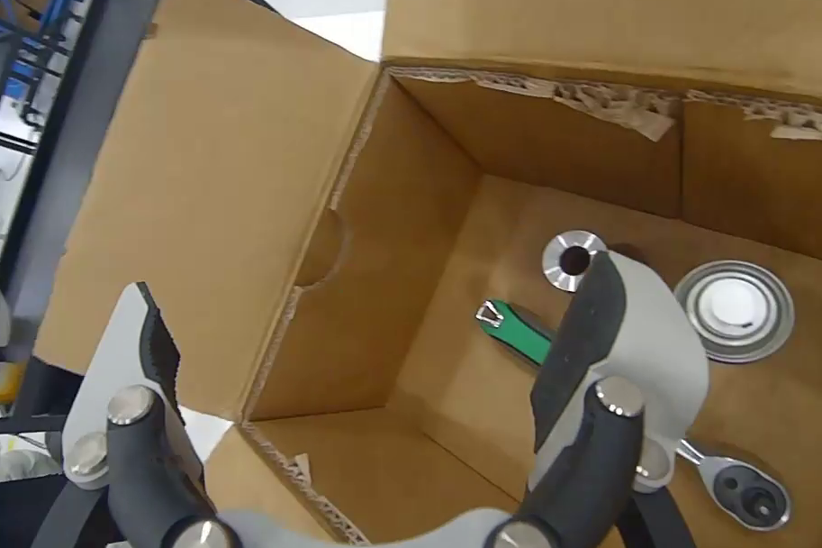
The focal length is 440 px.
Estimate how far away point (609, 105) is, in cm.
18.5
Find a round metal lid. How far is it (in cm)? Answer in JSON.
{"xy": [735, 311], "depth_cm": 24.8}
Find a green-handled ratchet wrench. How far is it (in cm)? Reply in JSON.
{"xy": [522, 332], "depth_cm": 30.5}
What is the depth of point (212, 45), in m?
0.230
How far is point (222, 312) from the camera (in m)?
0.249
